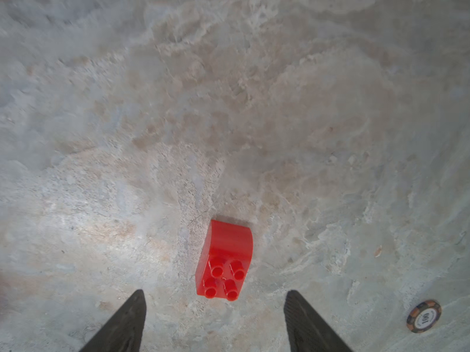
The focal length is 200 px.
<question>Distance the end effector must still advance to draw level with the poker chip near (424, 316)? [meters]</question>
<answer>Roughly 0.077 m.</answer>
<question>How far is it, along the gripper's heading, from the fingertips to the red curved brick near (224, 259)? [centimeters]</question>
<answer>3.9 cm ahead.</answer>
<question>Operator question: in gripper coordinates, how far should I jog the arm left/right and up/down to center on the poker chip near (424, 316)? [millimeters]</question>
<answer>In the tool frame, pointing the fingers straight at the poker chip near (424, 316) calls for a shift of 234 mm right and 134 mm down.</answer>
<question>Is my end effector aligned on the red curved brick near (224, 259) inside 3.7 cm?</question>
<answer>yes</answer>
